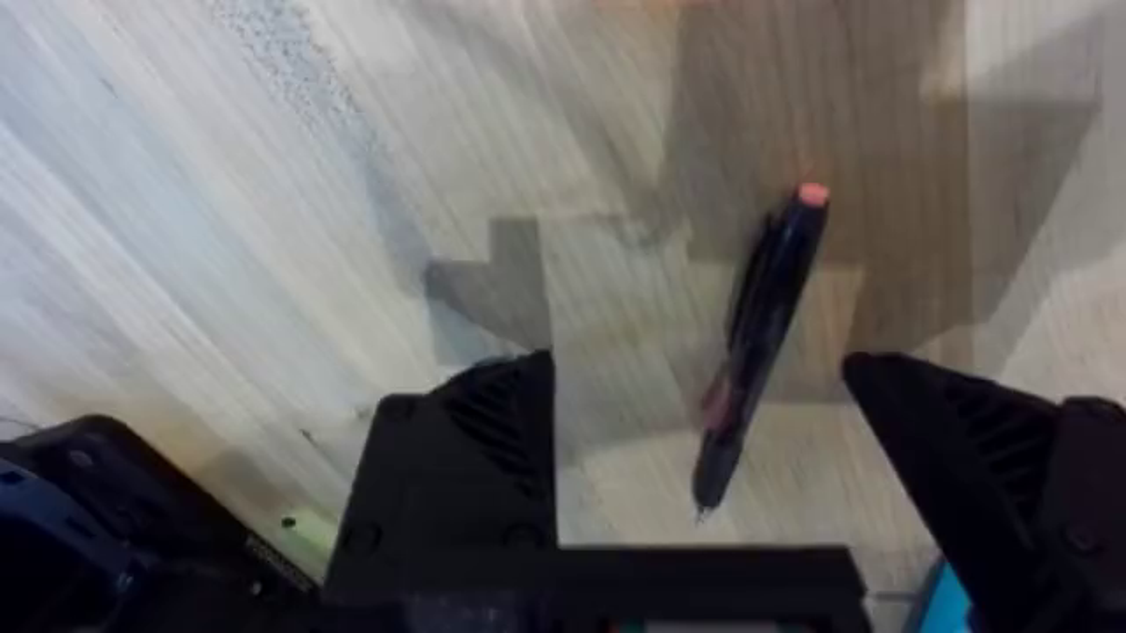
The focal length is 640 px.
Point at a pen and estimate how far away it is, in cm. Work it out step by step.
Location: (780, 262)
Endpoints: (726, 340), (774, 358)
Size in pixels = sqrt((774 - 726)^2 + (358 - 340)^2) = 51 px
Actual size ≈ 1.5 cm
Distance from the camera = focal length * actual size / size in pixels = 640 * 1.5 / 51 = 18.8 cm
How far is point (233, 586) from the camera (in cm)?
27.1
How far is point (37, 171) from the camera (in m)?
0.177
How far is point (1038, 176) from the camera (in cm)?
16.5
